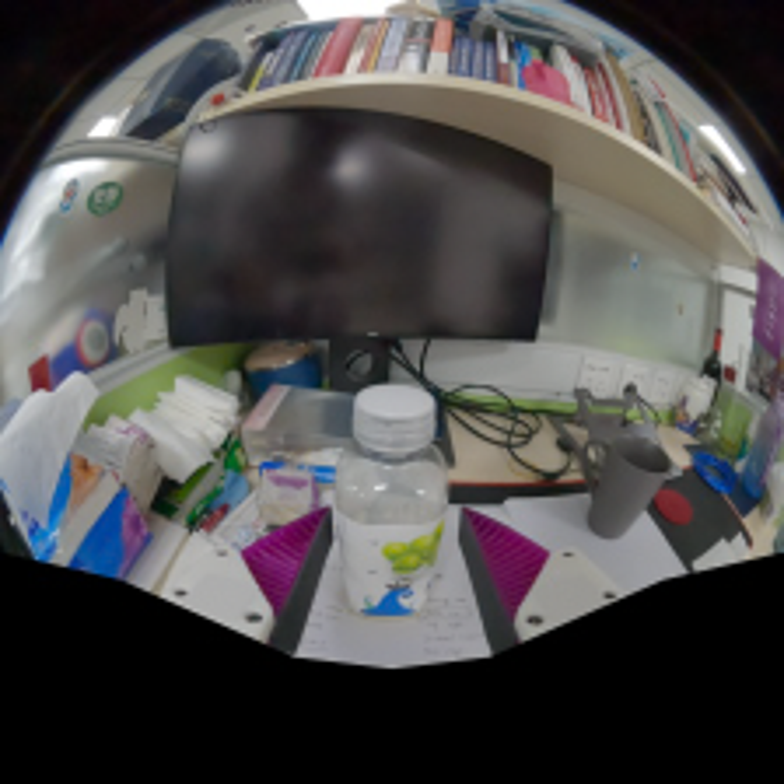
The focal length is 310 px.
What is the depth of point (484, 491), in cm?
34.4
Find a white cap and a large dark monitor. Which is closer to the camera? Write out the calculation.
White cap: at (397, 414), depth ≈ 13.8 cm
Large dark monitor: at (362, 218), depth ≈ 33.7 cm
Comparison: 13.8 < 33.7
Answer: white cap
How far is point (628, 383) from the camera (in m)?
0.51
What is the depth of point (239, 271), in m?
0.33
